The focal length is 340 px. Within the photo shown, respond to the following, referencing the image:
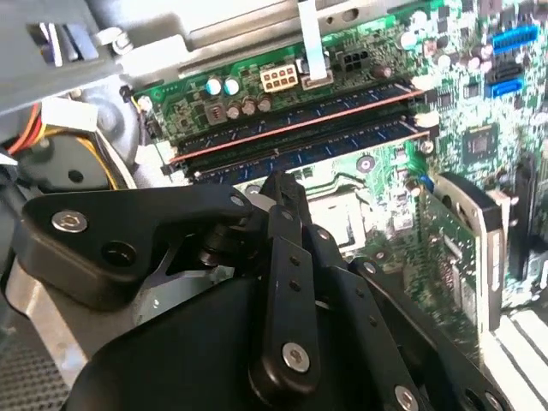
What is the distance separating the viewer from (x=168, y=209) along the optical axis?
8.8cm

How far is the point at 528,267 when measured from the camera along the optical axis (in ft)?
0.838

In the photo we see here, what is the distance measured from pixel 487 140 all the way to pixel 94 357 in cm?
23.5

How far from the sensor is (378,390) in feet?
0.209

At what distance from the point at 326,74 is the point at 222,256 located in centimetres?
12.2

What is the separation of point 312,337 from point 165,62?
178mm

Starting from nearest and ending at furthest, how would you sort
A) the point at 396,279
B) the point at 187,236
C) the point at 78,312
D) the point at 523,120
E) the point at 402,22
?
the point at 78,312
the point at 187,236
the point at 402,22
the point at 523,120
the point at 396,279

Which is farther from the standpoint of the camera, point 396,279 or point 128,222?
point 396,279

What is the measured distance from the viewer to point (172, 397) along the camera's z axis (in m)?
0.053

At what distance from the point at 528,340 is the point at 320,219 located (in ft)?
0.631

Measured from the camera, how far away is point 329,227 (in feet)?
0.767

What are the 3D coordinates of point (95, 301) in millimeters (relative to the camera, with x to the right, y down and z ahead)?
(-34, 19, 65)

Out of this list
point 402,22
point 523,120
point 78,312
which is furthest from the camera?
point 523,120

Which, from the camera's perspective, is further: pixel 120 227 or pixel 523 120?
pixel 523 120

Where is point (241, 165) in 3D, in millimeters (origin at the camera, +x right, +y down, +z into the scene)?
(-18, -23, 201)

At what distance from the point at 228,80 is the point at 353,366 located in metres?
0.158

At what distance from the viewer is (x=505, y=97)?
7.79 inches

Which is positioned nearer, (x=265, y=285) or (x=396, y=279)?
(x=265, y=285)

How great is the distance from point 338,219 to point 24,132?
18.7cm

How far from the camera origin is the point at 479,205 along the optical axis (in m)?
0.161

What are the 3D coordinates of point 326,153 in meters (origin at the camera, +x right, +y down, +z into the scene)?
(0.029, -0.028, 0.183)

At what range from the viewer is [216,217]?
0.101m

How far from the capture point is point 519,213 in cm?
22.8
